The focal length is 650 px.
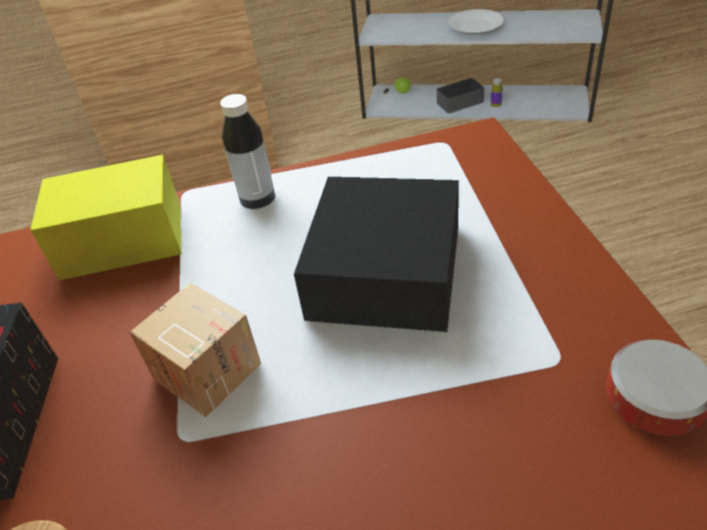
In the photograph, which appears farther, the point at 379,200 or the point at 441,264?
the point at 379,200

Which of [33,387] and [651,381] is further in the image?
[33,387]

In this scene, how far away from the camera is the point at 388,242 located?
2.220ft

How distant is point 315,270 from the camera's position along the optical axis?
25.85 inches

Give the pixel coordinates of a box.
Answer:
(198, 348)

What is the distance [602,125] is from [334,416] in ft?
7.363

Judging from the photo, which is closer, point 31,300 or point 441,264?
point 441,264

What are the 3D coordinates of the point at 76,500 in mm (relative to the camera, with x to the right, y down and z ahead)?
(-248, 210, 580)

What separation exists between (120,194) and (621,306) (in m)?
0.575

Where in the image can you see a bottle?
[246,155]

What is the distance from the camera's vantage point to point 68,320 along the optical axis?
744 millimetres

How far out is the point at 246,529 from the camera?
0.546 meters

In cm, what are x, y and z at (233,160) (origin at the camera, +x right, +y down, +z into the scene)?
(-15.0, -13.0, 80.9)

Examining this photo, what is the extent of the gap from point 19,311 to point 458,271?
45.9 cm

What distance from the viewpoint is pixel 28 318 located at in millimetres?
651

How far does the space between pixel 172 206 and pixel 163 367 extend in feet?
0.860

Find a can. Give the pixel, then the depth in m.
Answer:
(661,387), 0.566 m

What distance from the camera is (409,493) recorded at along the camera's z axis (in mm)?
555

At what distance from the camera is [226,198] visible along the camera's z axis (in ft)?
2.893

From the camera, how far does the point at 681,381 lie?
22.41 inches
